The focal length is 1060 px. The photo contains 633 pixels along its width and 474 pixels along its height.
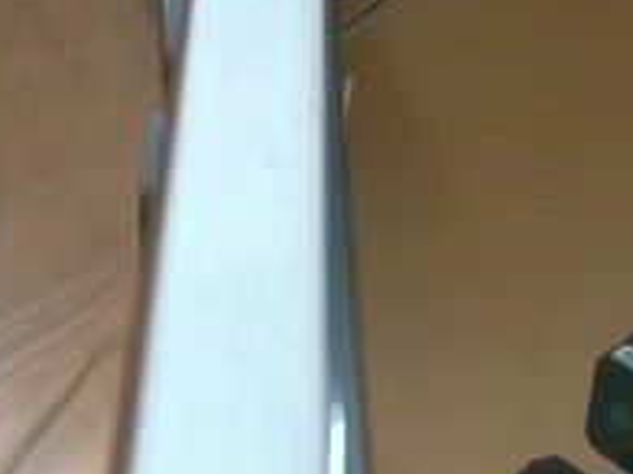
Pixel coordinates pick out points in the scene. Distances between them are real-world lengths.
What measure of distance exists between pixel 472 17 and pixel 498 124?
0.329ft

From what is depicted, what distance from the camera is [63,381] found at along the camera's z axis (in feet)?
1.696

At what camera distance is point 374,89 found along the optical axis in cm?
100.2

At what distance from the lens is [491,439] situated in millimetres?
1036

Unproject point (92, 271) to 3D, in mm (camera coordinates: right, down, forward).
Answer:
(-116, 17, 542)

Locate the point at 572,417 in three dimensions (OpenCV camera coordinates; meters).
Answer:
(0.240, 0.169, 1.007)

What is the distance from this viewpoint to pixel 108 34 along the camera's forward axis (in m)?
0.547

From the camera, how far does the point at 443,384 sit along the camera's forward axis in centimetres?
103.9

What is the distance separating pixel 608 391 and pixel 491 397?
69.5 centimetres

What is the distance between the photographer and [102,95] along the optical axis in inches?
21.49

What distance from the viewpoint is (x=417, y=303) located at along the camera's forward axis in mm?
1030

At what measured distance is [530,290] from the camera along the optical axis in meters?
0.994

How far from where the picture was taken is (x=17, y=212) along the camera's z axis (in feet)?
1.543

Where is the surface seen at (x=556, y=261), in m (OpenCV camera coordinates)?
(0.220, 0.022, 0.981)
